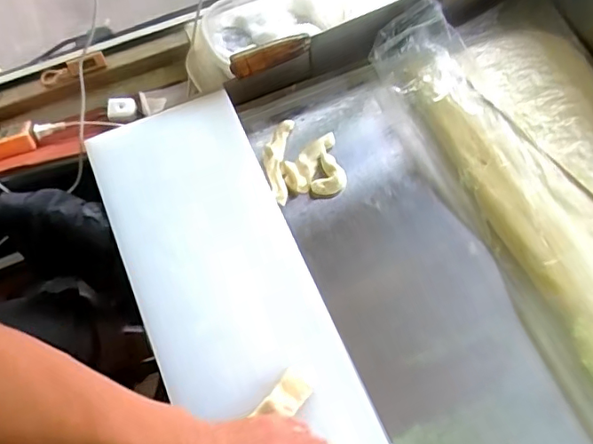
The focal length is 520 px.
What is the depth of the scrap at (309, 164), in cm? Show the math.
Endpoints: (313, 141), (330, 197)
Physical size ≈ 7.2 cm
Apparent size = √((330 − 313)² + (197 − 141)²) = 59 px
Depth = focal length × physical size / apparent size = 520 × 7.2 / 59 = 63.5 cm
